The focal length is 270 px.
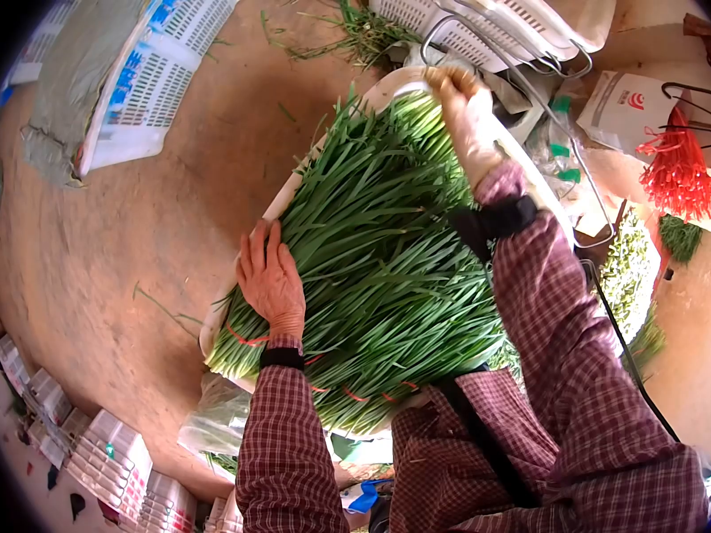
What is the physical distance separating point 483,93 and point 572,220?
890 mm

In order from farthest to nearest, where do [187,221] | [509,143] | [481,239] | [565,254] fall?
[187,221] → [509,143] → [481,239] → [565,254]

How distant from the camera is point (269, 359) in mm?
348

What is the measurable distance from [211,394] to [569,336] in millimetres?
960

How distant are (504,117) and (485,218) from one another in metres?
0.498

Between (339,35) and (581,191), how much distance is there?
0.859 m

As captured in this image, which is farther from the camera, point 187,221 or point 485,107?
point 187,221

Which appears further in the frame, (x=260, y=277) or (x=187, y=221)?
(x=187, y=221)

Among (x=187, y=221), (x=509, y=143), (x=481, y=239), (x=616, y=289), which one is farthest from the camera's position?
(x=187, y=221)

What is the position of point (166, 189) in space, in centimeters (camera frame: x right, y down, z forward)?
(-61.5, -24.5, 69.7)

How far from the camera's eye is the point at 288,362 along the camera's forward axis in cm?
34.4

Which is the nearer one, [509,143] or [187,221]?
[509,143]

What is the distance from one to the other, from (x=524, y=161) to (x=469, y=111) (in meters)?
0.208

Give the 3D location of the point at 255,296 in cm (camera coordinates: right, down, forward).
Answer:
(-14.3, 4.2, 36.9)

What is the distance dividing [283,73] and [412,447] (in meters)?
0.938

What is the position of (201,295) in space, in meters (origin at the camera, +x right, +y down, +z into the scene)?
(-0.530, 0.095, 0.821)

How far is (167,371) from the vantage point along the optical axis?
97.1cm

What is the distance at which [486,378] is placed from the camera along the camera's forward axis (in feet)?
1.573

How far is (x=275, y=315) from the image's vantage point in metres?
0.377

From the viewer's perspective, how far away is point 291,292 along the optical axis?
1.207 feet

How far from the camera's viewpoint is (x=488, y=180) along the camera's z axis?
0.233 meters

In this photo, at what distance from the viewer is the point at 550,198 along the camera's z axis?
37.5cm

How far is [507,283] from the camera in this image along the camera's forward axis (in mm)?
250
